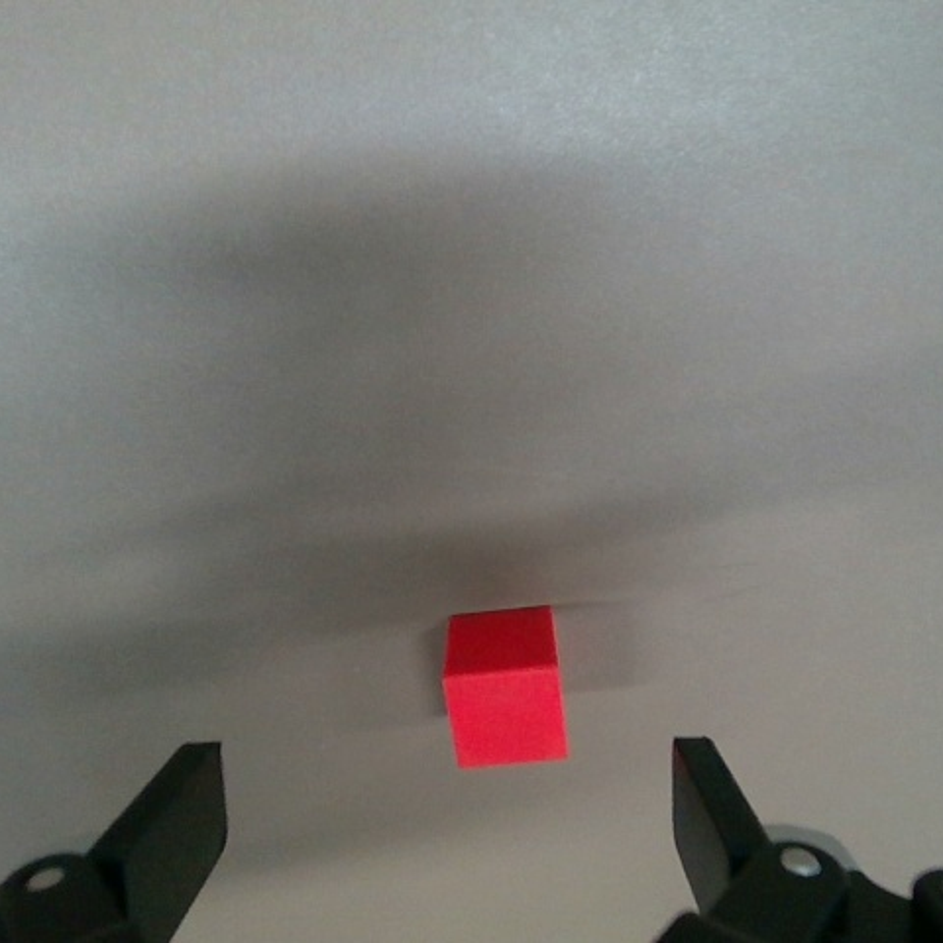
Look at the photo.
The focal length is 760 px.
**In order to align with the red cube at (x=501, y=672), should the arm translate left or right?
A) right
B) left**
A)

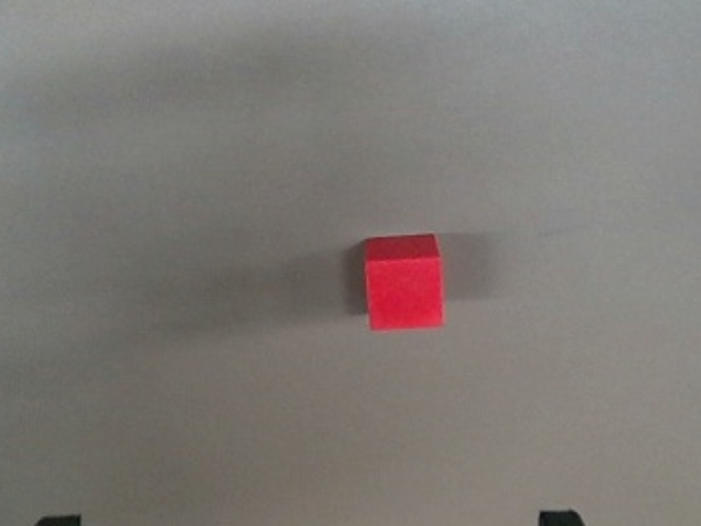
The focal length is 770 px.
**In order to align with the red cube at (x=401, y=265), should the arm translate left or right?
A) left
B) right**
B)

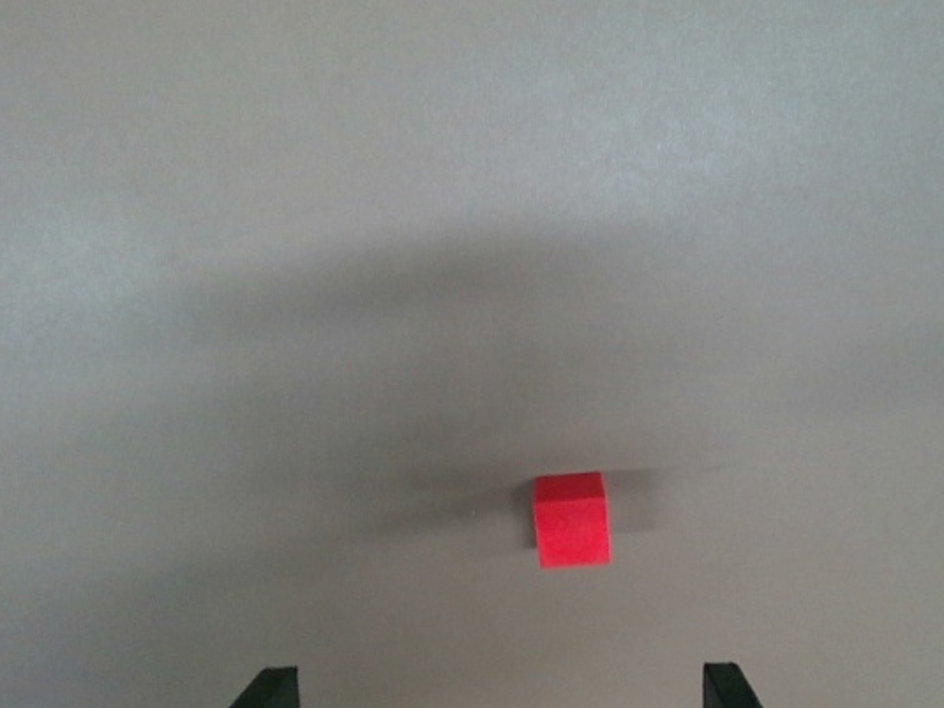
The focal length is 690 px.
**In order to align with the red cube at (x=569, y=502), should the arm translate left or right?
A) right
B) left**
A)

